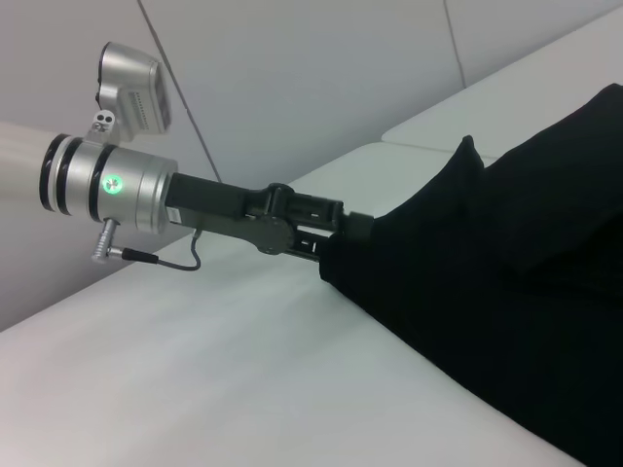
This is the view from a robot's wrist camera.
Tell me which of the point at (426,109) and the table at (243,389) is more distant from the lens.
Answer:
The point at (426,109)
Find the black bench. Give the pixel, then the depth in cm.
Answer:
Black bench not found
How much deeper does the point at (482,48) sit in the image than the point at (365,264)?
Answer:
About 39.2 cm
In this image, which is closer: the point at (207,75) or the point at (475,395)?
Answer:
The point at (475,395)
